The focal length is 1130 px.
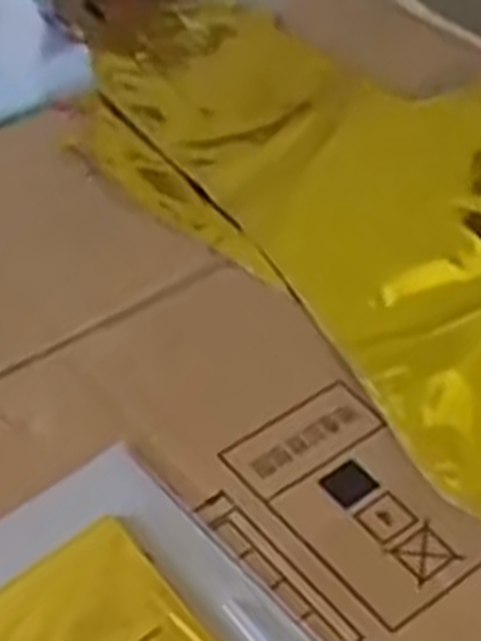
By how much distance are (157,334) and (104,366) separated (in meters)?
0.028

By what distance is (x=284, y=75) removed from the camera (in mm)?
613

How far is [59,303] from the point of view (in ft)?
1.484

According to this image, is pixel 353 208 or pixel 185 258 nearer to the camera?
pixel 185 258

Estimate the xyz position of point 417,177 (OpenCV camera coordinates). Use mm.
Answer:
(83, -68, 568)

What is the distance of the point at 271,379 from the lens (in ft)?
1.470

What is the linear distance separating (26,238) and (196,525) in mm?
157

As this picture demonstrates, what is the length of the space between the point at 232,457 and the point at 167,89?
0.232 m

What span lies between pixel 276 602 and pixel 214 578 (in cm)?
2.2

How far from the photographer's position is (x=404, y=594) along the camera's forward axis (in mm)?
389

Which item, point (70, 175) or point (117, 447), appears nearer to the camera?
point (117, 447)

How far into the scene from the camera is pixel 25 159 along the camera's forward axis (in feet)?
1.717

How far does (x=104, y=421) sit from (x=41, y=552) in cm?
6.3

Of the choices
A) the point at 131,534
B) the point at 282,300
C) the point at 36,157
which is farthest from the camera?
the point at 36,157

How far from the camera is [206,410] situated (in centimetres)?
43.1

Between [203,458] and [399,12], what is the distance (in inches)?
14.19

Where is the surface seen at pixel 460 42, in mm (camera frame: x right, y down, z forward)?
(118, -150, 657)

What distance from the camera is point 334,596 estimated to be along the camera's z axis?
38.4 cm

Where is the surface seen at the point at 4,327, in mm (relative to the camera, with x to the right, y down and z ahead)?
(-92, 3, 437)

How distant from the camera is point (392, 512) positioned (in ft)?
1.358

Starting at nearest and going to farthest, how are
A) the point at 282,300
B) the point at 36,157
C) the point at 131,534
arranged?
the point at 131,534 < the point at 282,300 < the point at 36,157

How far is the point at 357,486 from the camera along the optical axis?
420mm

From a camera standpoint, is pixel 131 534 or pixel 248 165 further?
pixel 248 165
